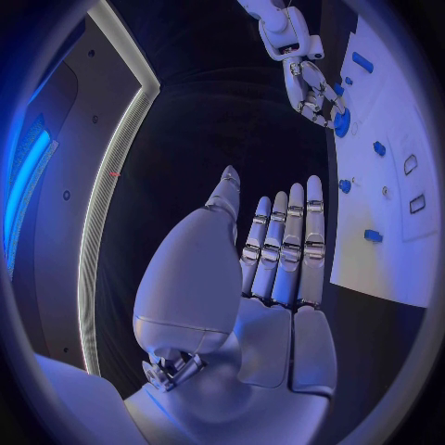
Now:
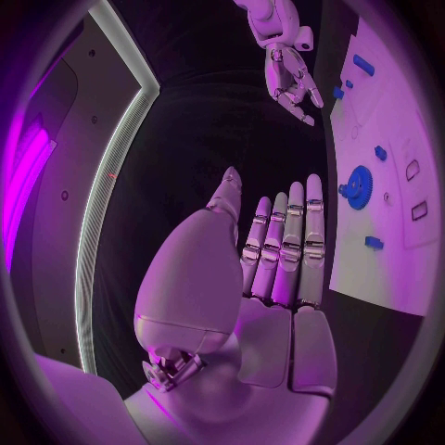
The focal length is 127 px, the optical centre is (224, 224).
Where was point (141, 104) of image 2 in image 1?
[141, 103]
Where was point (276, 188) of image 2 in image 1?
[276, 187]
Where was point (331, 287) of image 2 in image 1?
[332, 281]
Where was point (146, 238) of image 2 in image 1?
[148, 236]
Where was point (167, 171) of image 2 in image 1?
[168, 169]
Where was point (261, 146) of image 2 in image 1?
[262, 144]
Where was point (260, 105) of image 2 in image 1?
[260, 103]
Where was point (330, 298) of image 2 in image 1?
[330, 292]
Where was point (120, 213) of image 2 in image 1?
[121, 212]
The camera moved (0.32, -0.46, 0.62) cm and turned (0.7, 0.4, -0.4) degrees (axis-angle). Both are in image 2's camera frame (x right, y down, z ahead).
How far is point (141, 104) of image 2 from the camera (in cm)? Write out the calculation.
Match in image 1: (141, 103)
Lens distortion: too large to triangulate
Estimated depth ≈ 88.9 cm
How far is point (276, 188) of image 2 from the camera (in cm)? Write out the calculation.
Match in image 1: (276, 187)
Lens distortion: too large to triangulate
Estimated depth ≈ 56.4 cm
